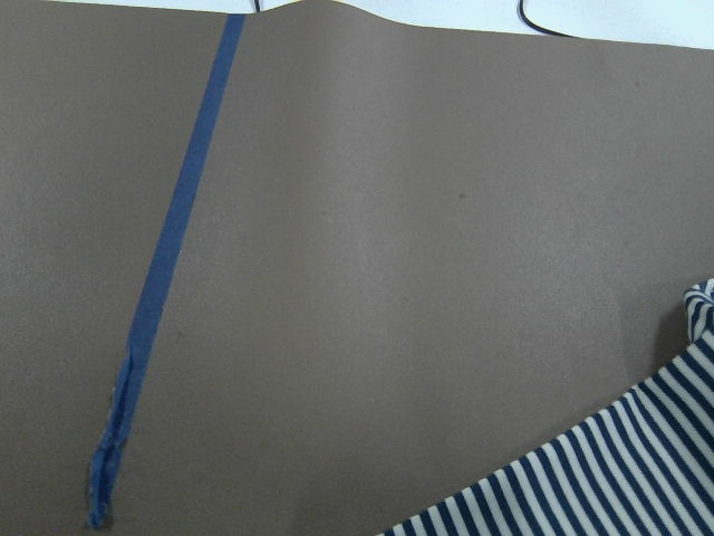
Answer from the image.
Q1. Out of the point at (x=172, y=389) and the point at (x=356, y=172), which is closer in?
A1. the point at (x=172, y=389)

Q2. Does the gap between the lens and the point at (x=282, y=231) exceed 0.13 meters? (Y/N)
A2. Y

Q3. From the camera's point of view, is the point at (x=376, y=121) more than 0.2 meters away? (Y/N)
A3. Y

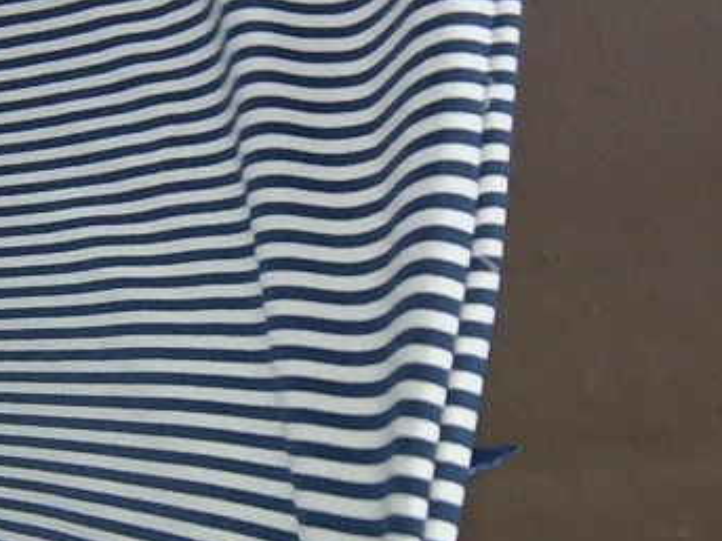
Q4. Out of the point at (x=546, y=262) and the point at (x=487, y=45), which is closer in?
A4. the point at (x=487, y=45)

Q5. Does the gap between the lens and the point at (x=318, y=392) exceed 0.1 meters? (Y/N)
A5. Y

Q6. From the camera's point of view, is the point at (x=241, y=81) more than 0.5 meters away? (Y/N)
A6. N

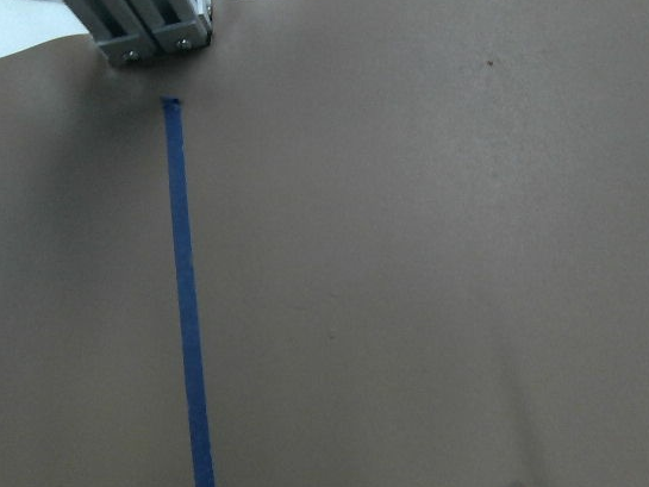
Q7. Does the gap between the lens and the point at (x=29, y=231) exceed 0.43 meters? (Y/N)
A7. N

Q8. From the camera's point of view, is the point at (x=597, y=8) more than 0.1 meters away? (Y/N)
A8. Y

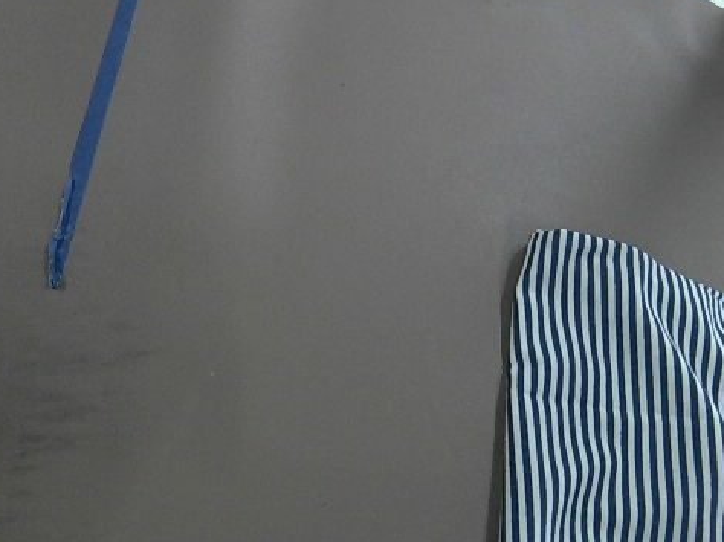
Q9. Does the gap between the lens and the point at (x=680, y=266) exceed 0.3 meters? (Y/N)
A9. Y

Q10. From the camera's point of view, is the point at (x=703, y=203) more than 0.97 meters away? (Y/N)
A10. N

